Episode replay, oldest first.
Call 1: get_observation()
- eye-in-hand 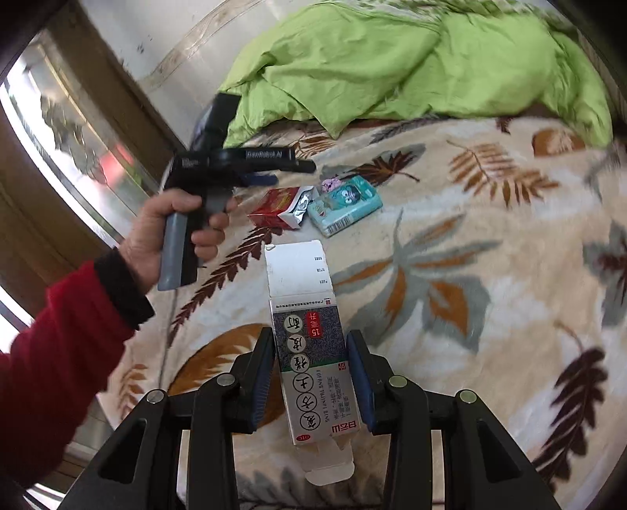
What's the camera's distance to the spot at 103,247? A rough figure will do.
67cm
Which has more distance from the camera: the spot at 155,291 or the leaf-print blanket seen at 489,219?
the spot at 155,291
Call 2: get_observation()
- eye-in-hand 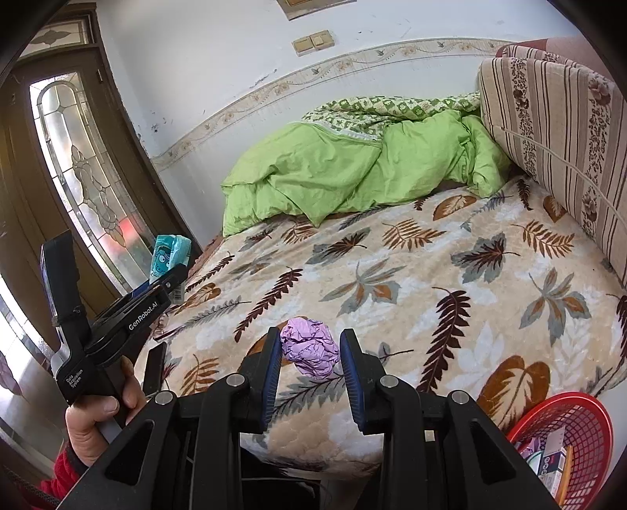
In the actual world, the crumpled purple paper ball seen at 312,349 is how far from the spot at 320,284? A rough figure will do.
41cm
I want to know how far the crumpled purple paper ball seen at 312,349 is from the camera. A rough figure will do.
12cm
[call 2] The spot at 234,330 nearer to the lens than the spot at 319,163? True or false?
true
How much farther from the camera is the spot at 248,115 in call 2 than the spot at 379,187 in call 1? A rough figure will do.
66cm
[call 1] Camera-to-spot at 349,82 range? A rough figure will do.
34cm
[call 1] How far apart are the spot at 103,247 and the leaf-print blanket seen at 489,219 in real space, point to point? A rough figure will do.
109cm
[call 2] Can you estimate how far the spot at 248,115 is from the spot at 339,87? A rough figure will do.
44cm
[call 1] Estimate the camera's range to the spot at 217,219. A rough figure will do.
23cm
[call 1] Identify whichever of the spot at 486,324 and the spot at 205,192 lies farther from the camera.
the spot at 205,192
